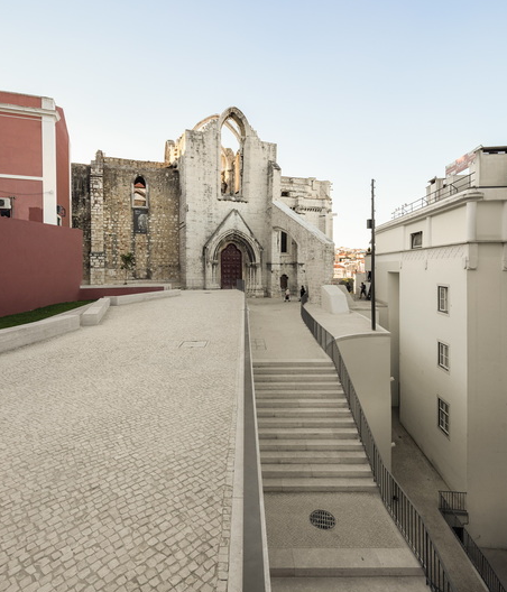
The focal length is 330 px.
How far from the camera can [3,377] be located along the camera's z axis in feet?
21.6

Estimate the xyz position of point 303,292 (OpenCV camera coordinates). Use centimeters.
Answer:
(275, -35, 1902)

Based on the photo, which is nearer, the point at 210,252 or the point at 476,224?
the point at 476,224

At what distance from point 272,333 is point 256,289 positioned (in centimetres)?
1003

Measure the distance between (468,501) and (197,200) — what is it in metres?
19.7

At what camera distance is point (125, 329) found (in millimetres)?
10722

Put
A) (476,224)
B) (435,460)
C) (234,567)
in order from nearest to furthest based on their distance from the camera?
1. (234,567)
2. (476,224)
3. (435,460)

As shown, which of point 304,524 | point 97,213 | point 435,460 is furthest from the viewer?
point 97,213

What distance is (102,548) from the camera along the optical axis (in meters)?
2.97

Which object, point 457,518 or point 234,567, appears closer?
point 234,567

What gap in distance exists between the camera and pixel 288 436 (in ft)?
27.1

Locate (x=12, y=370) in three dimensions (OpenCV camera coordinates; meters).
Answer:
(-5.02, 1.51, 6.96)

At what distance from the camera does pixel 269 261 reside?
22.9m

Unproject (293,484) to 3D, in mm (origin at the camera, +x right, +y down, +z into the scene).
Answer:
(776, 3747, 7226)

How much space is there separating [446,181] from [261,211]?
11.8 metres

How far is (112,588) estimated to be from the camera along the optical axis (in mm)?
2631

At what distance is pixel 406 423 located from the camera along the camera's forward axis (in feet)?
51.5

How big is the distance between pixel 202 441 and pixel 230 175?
25.2 metres

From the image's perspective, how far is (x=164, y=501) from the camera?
355 cm

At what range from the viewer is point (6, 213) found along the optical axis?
12807 millimetres

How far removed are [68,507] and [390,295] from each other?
17.1m

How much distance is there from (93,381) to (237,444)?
3.50 metres

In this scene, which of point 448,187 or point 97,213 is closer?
point 448,187
